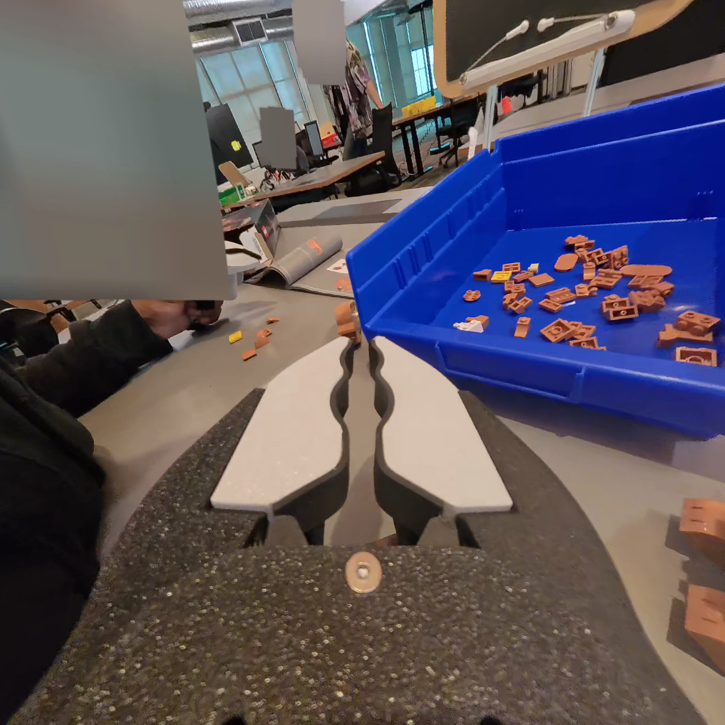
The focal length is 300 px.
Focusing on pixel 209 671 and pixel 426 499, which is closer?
pixel 209 671

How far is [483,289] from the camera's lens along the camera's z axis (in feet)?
1.00

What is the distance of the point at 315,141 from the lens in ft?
10.61

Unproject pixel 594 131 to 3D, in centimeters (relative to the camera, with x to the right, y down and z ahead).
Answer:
(22.3, -22.1, 29.2)

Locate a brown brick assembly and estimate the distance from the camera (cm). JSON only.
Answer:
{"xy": [346, 316], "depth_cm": 28.9}

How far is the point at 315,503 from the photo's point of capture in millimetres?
69

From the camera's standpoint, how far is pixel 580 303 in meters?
0.25

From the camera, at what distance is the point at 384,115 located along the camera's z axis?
286.4 centimetres

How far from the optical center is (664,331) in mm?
191

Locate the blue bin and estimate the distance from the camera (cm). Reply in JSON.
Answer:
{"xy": [511, 372], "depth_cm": 17.2}

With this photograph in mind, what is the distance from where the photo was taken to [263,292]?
501mm

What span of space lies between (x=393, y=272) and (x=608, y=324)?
0.531 ft

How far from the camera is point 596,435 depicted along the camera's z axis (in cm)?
16.9

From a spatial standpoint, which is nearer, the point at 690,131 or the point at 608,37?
the point at 690,131

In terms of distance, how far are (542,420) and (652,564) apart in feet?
0.26

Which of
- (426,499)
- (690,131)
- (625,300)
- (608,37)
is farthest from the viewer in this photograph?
(608,37)

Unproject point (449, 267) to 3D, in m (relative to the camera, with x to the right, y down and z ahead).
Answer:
(0.086, -0.095, 0.302)

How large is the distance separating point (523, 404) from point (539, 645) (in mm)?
174

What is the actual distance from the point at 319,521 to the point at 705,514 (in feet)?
0.48
